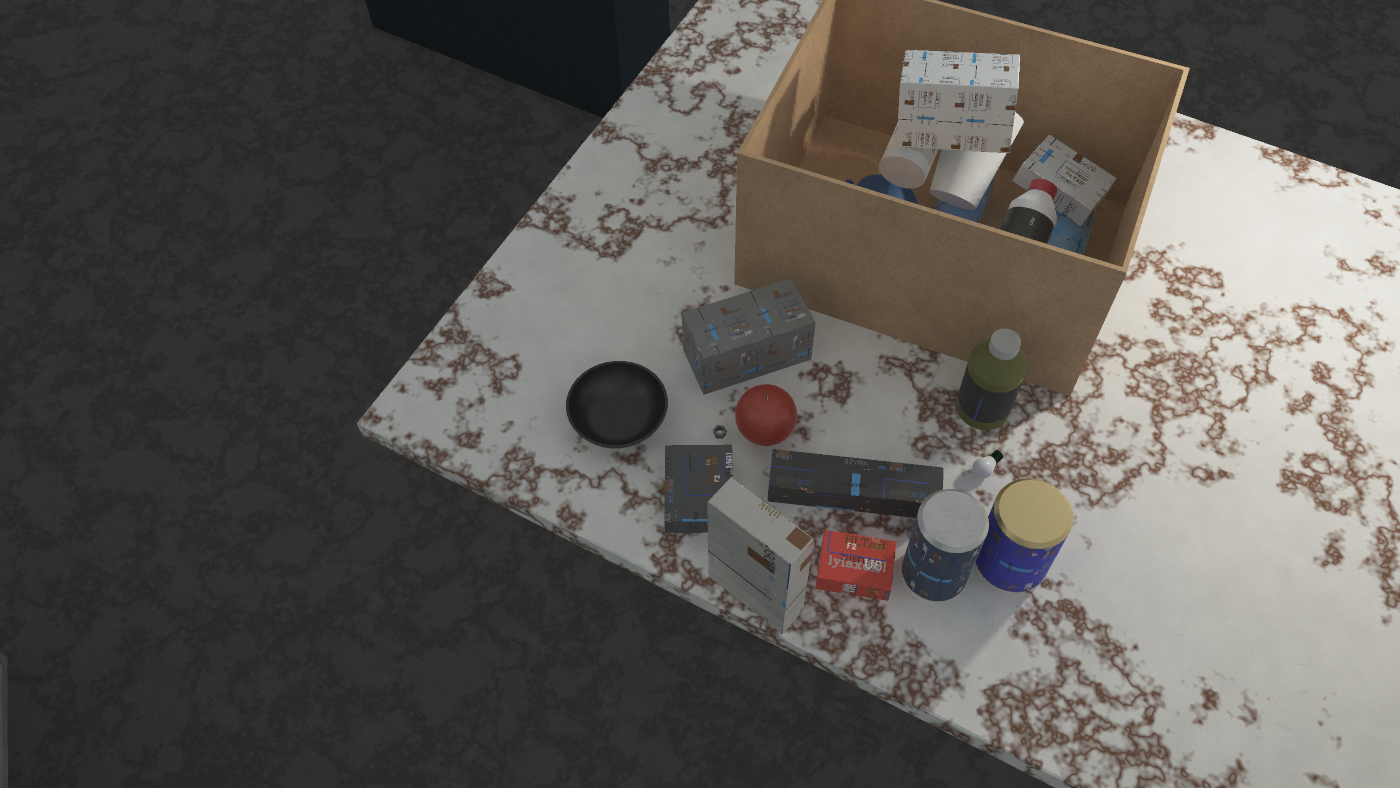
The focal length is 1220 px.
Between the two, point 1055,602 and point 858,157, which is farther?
point 858,157

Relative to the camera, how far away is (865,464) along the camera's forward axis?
126.3 centimetres

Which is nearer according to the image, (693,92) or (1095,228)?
(1095,228)

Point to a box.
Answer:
(1067, 177)

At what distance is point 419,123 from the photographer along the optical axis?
2.71 meters

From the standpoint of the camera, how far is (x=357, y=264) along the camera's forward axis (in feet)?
8.21

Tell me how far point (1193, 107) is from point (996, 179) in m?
1.45

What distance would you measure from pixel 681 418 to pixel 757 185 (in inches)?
10.41

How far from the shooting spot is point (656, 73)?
1.62 meters

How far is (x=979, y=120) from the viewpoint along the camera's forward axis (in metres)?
1.29

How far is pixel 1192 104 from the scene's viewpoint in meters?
2.72

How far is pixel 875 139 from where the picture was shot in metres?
1.55

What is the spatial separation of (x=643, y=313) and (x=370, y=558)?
0.97m

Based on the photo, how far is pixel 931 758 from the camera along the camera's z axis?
1.95 metres

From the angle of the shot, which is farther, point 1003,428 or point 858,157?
point 858,157

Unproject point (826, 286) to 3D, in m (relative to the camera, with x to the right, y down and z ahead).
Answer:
(0.141, -0.120, 1.367)

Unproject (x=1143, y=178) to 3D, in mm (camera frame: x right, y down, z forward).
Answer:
(484, -235, 1333)

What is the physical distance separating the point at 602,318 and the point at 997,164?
18.93 inches
